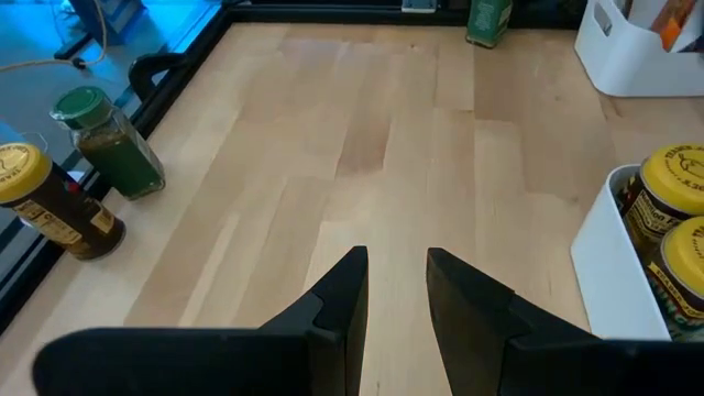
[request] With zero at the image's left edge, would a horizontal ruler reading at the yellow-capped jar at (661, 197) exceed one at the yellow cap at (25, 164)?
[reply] Yes.
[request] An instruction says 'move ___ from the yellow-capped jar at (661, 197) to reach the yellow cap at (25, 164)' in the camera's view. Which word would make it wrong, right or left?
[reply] Right.
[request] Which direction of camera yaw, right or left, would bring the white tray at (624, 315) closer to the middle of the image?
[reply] Right.
